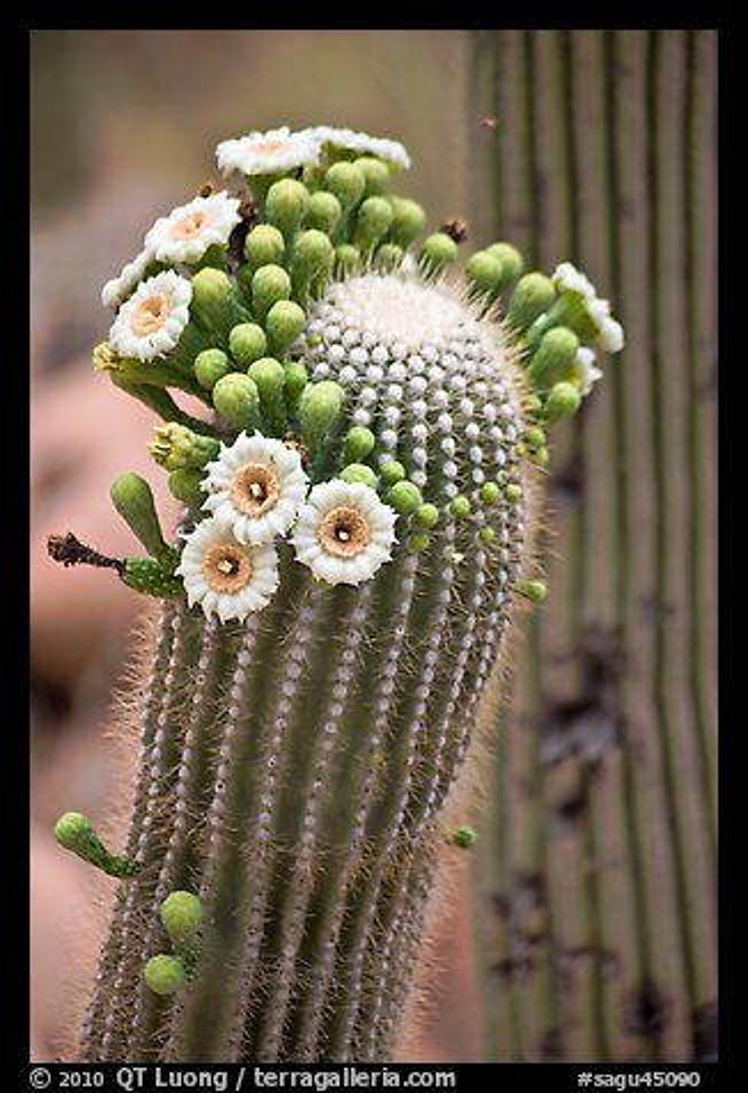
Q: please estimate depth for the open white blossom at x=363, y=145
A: 163.7 cm
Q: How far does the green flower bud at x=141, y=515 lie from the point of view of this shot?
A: 153.2 cm
